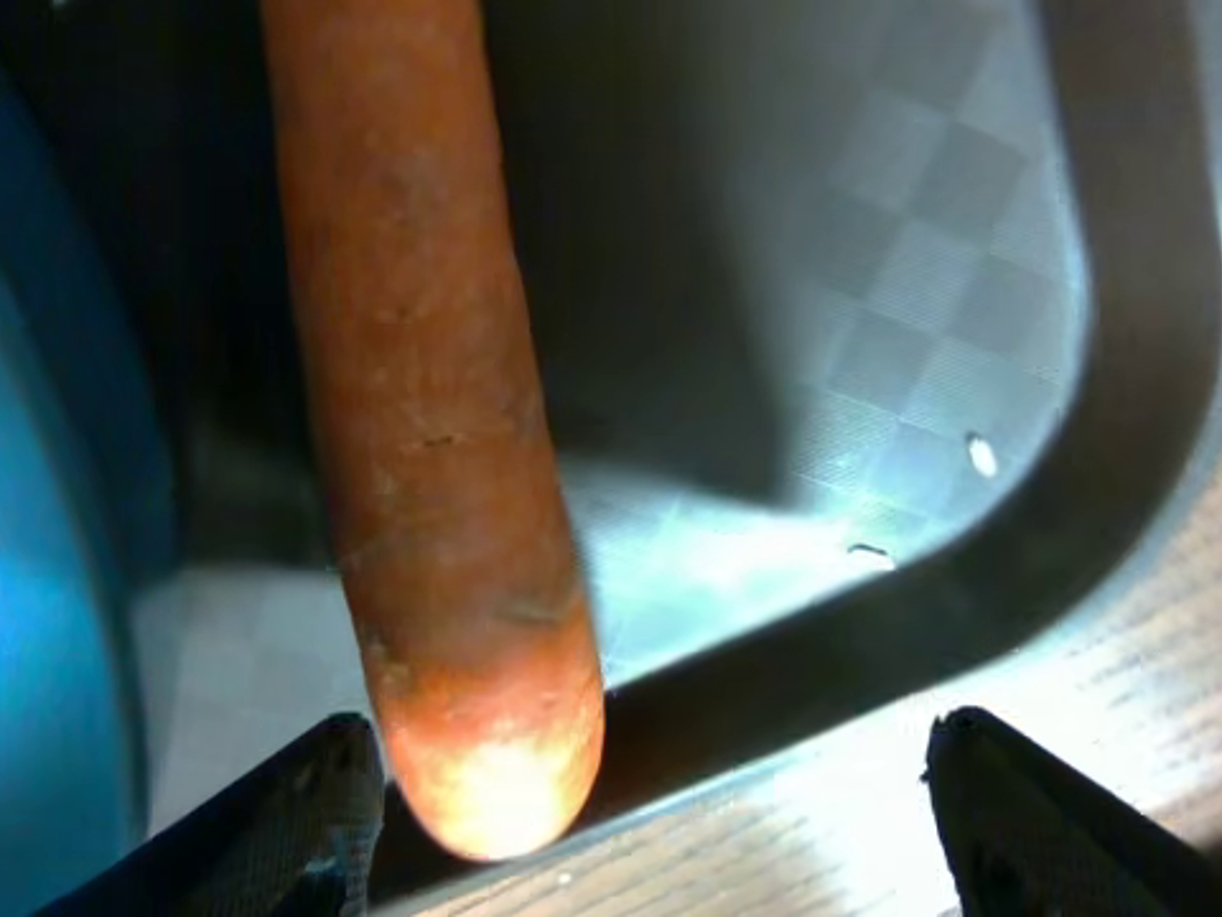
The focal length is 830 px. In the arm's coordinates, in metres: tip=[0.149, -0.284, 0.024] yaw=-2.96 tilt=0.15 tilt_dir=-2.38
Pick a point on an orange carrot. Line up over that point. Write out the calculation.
Orange carrot: at (428, 383)
Spot straight below the gripper: (626, 606)
Error right in the image ≈ -0.022 m
Error up in the image ≈ 0.044 m
Image right, in the arm's axes = (cos(yaw), sin(yaw)) = (cos(-2.96), sin(-2.96)) = (-0.984, -0.181)
Image up, in the arm's axes = (-sin(yaw), cos(yaw)) = (0.181, -0.984)
Move = error right × image right + error up × image up = -0.022 × (-0.984, -0.181) + 0.044 × (0.181, -0.984) = (0.030, -0.039) m
Goal = tip + move = (0.149, -0.284) + (0.030, -0.039) = (0.179, -0.323) m
Distance to move = √(0.030² + (-0.039)²) = 0.049 m
Lined up to begin with (within 0.02 m)? 0.049 ≥ 0.02, so no
